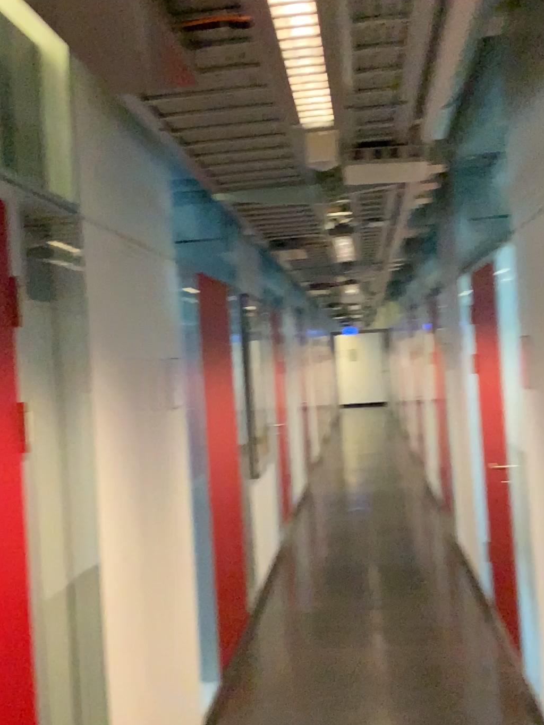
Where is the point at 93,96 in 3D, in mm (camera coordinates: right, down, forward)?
(-594, -887, 2816)

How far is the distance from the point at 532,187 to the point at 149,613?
6.72ft

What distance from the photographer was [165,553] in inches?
141

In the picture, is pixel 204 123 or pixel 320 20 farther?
pixel 204 123

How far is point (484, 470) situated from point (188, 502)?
1511 mm

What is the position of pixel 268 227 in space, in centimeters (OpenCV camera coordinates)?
(-2, -68, 425)

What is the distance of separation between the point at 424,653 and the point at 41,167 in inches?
130

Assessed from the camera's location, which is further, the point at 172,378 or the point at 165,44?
the point at 172,378

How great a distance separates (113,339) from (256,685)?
2.21 metres

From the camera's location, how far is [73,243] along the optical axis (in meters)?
2.62

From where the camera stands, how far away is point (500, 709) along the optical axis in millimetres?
3832

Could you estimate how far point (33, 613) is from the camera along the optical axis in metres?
2.44

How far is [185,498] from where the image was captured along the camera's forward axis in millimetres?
4093

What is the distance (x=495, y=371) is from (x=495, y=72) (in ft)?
4.36

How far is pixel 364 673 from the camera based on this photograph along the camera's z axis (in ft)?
14.3

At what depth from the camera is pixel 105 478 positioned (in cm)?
276

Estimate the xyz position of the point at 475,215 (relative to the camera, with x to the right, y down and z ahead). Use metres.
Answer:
(0.91, -0.65, 3.74)

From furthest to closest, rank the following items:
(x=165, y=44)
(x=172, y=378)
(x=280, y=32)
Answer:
(x=172, y=378), (x=165, y=44), (x=280, y=32)

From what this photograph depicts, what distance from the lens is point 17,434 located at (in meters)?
2.08

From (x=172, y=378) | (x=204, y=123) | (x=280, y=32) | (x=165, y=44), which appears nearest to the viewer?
(x=280, y=32)

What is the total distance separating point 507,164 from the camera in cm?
315

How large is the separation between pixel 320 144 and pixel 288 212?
1280mm

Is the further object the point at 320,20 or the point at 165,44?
the point at 165,44
